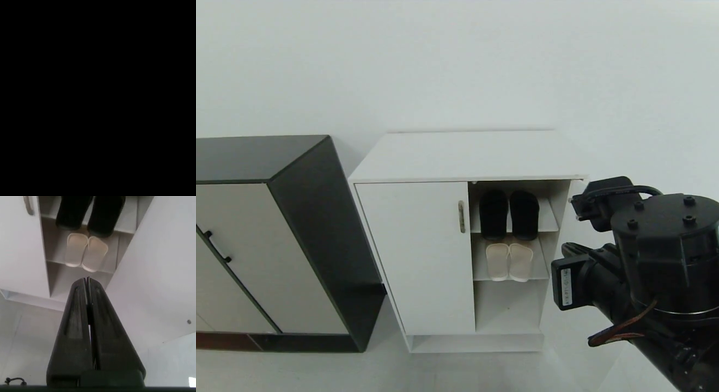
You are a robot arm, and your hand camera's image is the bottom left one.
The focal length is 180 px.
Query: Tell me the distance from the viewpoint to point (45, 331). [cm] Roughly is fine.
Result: Looking through the camera, point (45, 331) is about 104 centimeters away.
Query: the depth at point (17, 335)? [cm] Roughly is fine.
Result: In camera coordinates, point (17, 335) has a depth of 101 centimeters.
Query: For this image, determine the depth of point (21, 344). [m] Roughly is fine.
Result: Point (21, 344) is at a depth of 1.00 meters.
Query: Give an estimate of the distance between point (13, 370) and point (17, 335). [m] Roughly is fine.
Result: The real-world distance between point (13, 370) and point (17, 335) is approximately 0.20 meters.
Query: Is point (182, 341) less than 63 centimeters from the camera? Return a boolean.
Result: False
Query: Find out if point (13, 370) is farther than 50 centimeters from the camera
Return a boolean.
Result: True
